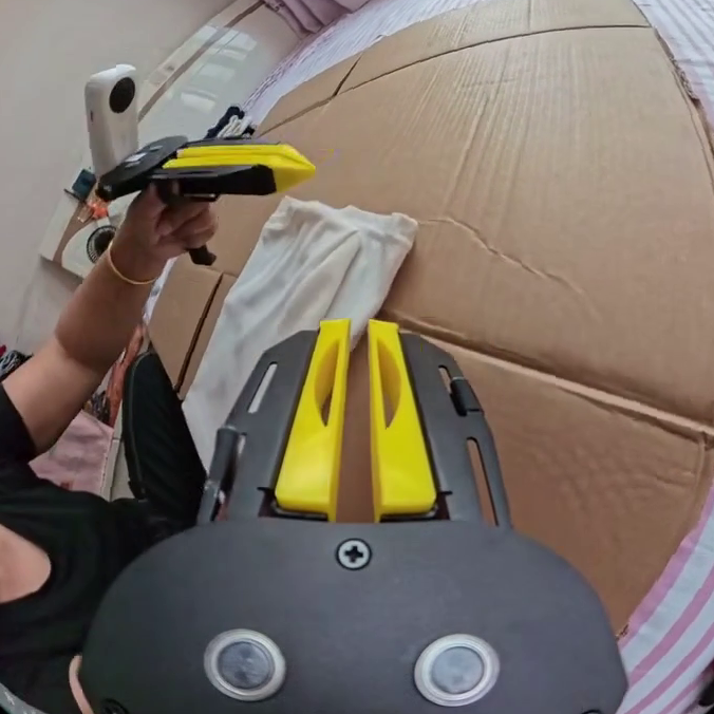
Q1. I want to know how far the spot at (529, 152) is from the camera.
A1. 14.5 inches

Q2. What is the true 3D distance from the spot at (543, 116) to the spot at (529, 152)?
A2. 4.2 inches

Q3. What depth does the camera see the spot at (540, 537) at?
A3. 10.1 inches

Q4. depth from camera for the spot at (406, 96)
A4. 25.4 inches

